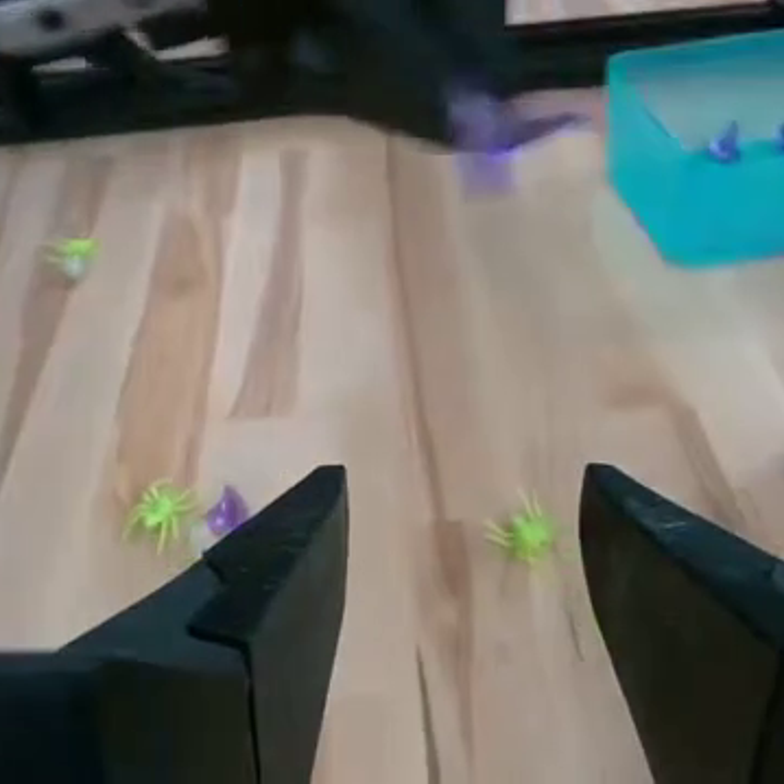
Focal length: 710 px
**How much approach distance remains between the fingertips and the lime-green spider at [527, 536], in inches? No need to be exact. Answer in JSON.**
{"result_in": 6}

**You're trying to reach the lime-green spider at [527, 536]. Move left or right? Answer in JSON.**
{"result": "right"}

